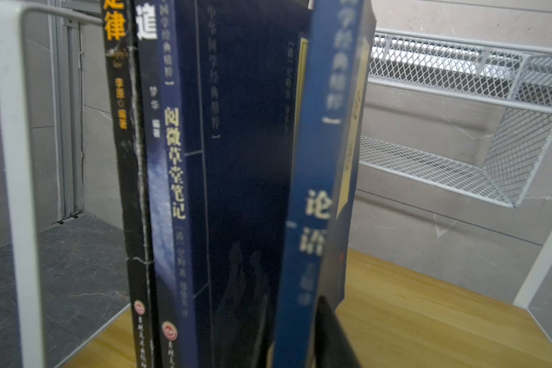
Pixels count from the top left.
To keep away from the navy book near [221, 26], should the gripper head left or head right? right
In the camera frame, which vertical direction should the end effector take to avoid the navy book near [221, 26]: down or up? down
